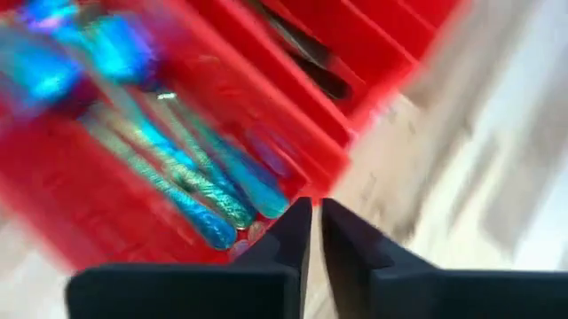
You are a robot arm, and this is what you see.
In this photo, of the surface at (443, 132) and the surface at (227, 205), the more distant one is the surface at (443, 132).
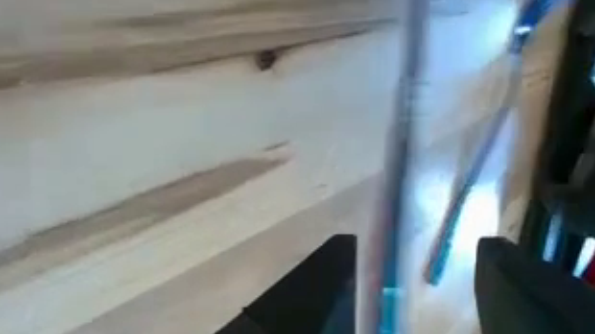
In this photo, of the surface at (66, 179) and the surface at (398, 77), the more distant one is the surface at (398, 77).
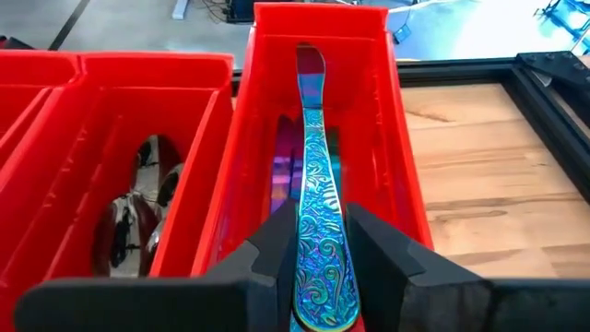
In this photo, of the surface at (160, 243) and the surface at (499, 162), the more distant one is the surface at (499, 162).
